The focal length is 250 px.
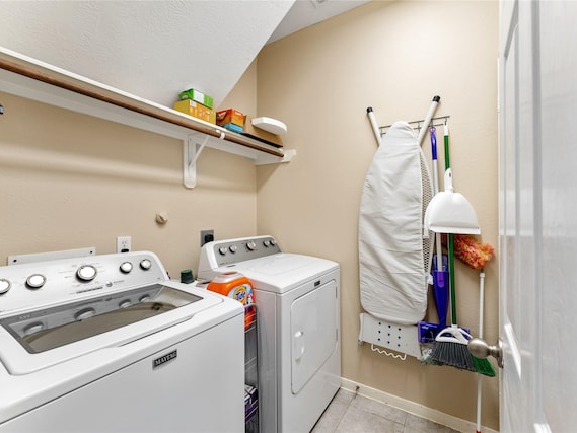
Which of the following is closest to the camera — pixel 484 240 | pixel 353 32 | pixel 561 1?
pixel 561 1

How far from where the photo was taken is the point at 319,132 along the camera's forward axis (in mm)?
2086

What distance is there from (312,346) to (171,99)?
5.87 feet

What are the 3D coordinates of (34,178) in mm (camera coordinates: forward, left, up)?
(1213, 1156, 172)

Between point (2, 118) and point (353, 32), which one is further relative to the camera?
point (353, 32)

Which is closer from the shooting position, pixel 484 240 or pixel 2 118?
pixel 2 118

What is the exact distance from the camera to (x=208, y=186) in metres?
1.98

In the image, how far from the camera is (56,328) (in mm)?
868

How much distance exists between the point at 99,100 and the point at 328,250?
167 centimetres

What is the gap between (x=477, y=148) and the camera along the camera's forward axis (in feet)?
4.90

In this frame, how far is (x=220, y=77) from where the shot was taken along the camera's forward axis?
1.76 meters

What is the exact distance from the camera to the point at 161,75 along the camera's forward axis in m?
1.51

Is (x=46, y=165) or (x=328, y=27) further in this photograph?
(x=328, y=27)

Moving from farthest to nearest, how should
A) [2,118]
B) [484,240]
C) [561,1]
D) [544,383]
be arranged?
1. [484,240]
2. [2,118]
3. [544,383]
4. [561,1]

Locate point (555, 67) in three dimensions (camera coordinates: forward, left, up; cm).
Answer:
(32, -35, 20)

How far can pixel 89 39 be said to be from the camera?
1.22 meters

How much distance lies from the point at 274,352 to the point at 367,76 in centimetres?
197

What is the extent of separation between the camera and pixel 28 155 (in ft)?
3.92

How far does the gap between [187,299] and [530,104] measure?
1238mm

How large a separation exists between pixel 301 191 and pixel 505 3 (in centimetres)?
159

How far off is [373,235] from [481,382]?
1046 mm

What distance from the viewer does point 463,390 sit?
1543mm

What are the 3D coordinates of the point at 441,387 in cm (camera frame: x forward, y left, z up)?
(161, -100, -112)
